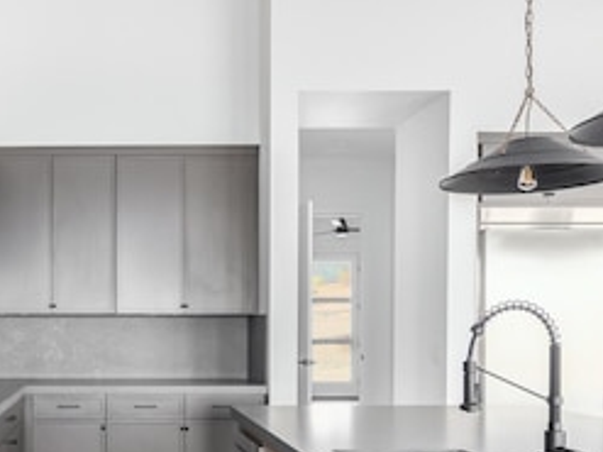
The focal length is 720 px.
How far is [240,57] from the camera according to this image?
5048mm

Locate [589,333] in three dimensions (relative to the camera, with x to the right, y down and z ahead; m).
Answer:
(1.65, 0.68, 4.85)

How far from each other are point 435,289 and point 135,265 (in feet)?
6.27

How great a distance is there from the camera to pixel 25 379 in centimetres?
441

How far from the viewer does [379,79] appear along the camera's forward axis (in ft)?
16.0

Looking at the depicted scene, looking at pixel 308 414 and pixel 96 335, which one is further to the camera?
pixel 96 335

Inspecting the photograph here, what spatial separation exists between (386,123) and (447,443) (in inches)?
148

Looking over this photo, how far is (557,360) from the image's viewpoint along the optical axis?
83.9 inches

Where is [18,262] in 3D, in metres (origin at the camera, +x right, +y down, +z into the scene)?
(-1.84, 0.22, 4.45)

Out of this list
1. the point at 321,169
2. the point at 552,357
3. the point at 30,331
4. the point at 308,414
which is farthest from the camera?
the point at 321,169

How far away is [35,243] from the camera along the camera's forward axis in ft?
14.8

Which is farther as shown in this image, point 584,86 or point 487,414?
point 584,86

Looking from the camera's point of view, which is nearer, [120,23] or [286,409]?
[286,409]

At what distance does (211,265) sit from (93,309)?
0.82 m

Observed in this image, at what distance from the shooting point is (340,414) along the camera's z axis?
9.59 feet

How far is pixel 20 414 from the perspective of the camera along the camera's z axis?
3.85 metres

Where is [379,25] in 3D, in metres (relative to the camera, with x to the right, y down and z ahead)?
(0.42, -1.21, 4.92)

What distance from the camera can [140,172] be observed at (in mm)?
4717

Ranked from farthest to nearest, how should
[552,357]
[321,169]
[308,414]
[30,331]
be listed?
[321,169] > [30,331] > [308,414] > [552,357]

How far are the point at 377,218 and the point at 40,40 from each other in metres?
4.86

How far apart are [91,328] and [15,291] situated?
0.61 metres

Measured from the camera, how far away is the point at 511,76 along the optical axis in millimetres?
5015

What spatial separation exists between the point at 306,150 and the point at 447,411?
203 inches
